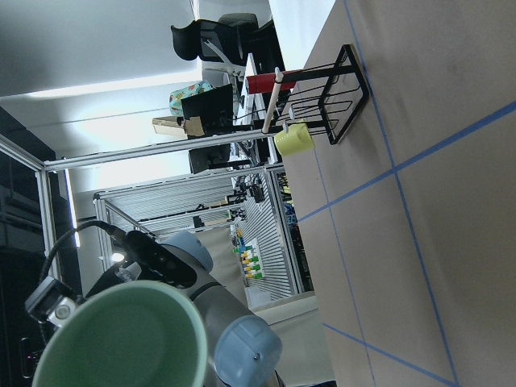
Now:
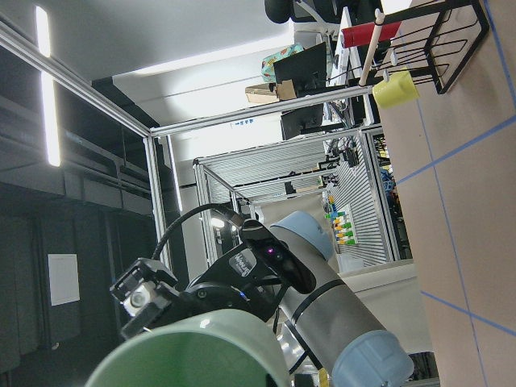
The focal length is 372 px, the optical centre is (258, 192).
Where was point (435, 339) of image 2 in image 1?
[337, 369]
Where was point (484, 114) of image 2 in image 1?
[368, 165]
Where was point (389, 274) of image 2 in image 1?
[294, 307]
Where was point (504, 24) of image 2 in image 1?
[380, 92]
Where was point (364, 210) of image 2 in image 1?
[270, 244]
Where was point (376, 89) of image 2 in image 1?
[277, 138]
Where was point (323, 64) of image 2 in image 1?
[230, 103]
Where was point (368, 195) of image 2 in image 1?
[273, 230]
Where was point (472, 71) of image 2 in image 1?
[358, 127]
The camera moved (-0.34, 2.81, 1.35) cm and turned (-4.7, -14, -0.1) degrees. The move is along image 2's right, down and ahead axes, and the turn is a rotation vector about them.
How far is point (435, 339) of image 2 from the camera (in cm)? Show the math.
Same point in image 1: (337, 369)
Lens distortion: small
Corrected for the turn = (337, 369) rotated by (4.7, 14, 0.1) degrees = (434, 346)
Shift in y = 346 - 339 = 7 px, too small to triangulate
Depth by eye ~ 128.7 cm
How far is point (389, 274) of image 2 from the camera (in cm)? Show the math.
Same point in image 1: (294, 307)
Lens distortion: small
Corrected for the turn = (294, 307) rotated by (4.7, 14, 0.1) degrees = (388, 280)
Shift in y = 280 - 274 = 6 px, too small to triangulate
Depth by eye ~ 183.4 cm
